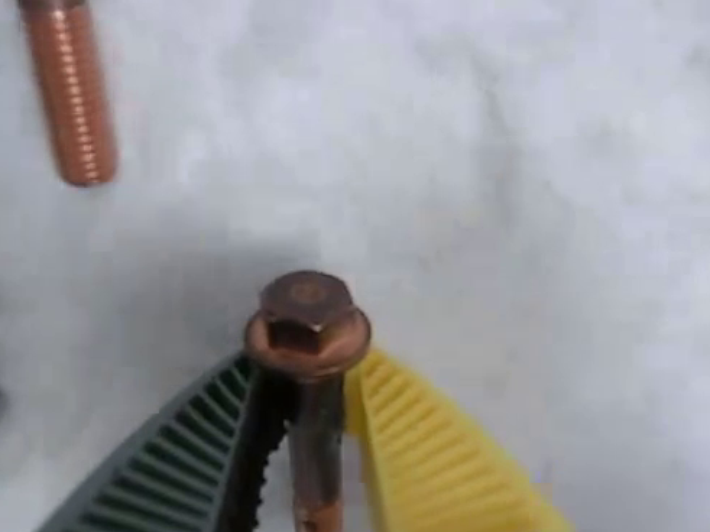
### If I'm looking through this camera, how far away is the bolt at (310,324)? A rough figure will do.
10 cm

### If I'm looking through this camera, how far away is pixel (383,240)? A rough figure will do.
12 cm

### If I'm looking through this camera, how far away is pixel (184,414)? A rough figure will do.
11 cm

